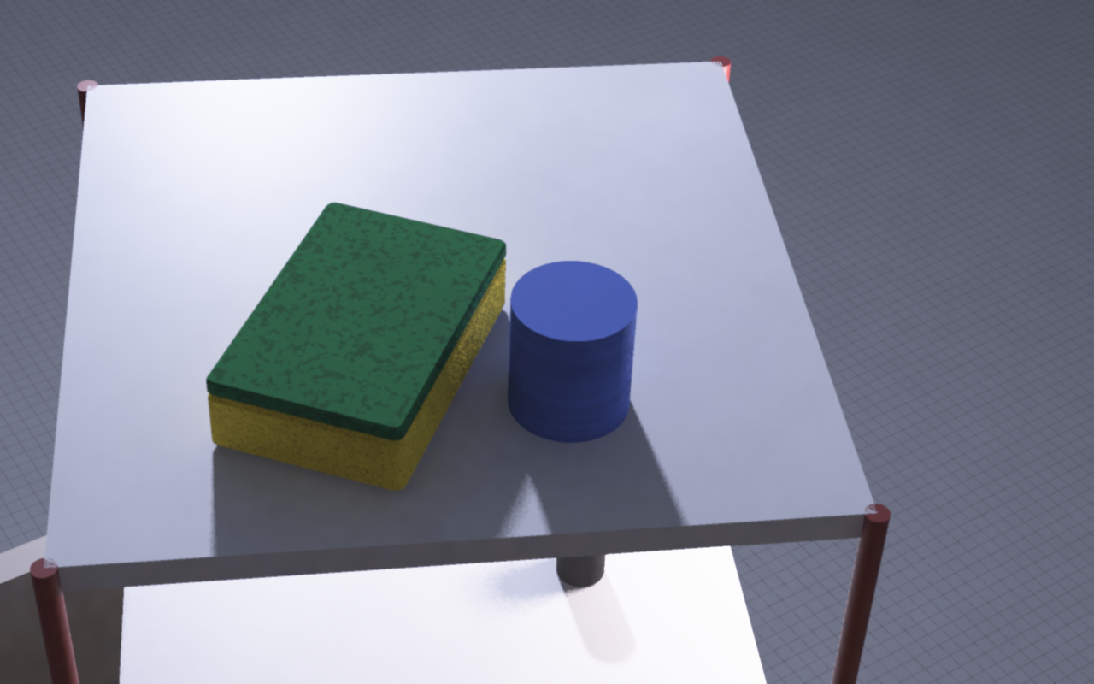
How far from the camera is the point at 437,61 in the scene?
10.050 ft

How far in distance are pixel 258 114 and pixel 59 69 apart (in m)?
2.312

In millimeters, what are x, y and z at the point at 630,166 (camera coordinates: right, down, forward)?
(33, -69, 786)

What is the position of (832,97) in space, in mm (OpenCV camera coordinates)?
(431, -370, 3024)

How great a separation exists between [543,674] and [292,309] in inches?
9.11

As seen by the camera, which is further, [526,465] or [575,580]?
[575,580]

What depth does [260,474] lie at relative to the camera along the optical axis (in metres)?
0.648

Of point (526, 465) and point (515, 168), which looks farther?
point (515, 168)

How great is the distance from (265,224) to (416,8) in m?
2.477

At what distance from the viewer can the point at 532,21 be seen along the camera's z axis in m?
3.159

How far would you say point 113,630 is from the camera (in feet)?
3.626

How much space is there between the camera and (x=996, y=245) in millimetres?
2755

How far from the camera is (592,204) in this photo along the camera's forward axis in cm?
76.6

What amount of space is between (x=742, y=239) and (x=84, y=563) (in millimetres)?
277

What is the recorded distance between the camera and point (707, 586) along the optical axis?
0.864 metres

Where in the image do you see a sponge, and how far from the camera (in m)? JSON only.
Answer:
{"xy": [358, 345], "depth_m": 0.654}

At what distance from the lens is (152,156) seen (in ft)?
2.559

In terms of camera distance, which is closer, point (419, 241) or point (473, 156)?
point (419, 241)
